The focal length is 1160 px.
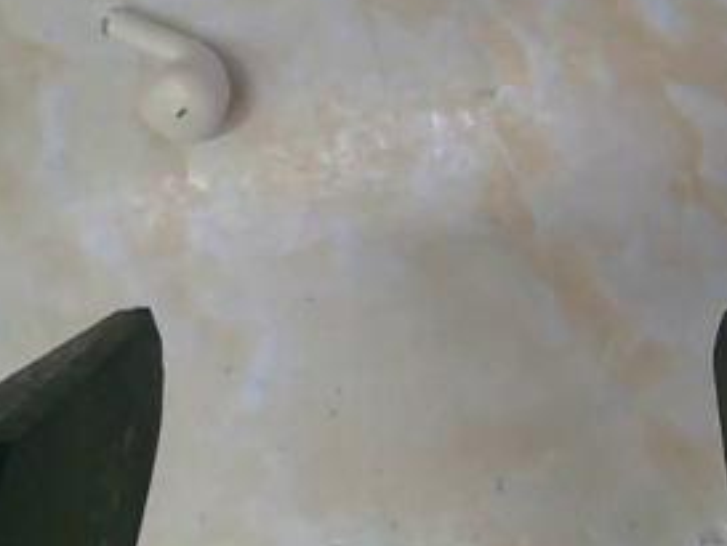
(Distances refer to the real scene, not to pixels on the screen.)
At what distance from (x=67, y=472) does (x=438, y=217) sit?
117 millimetres

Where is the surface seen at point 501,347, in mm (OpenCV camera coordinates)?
(27, 14, 221)

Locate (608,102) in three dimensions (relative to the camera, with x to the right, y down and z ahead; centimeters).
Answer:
(4.6, -3.2, 21.0)

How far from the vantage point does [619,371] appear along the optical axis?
216 millimetres

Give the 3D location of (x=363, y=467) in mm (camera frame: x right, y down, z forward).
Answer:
(1, 38, 231)

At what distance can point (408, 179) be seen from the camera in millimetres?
221

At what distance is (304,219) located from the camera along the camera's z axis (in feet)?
0.75

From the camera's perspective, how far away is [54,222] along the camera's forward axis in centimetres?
24.1

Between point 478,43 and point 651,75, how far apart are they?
0.03 metres

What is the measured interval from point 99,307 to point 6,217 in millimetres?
27

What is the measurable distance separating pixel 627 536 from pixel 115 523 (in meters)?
0.12

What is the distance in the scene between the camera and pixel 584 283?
0.22 meters

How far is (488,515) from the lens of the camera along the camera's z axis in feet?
0.74

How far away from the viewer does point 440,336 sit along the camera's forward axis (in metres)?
0.22

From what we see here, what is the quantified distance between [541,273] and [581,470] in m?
0.04

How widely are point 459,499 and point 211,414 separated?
5.2cm

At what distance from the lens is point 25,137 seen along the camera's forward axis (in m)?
0.24

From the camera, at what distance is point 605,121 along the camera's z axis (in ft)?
0.69
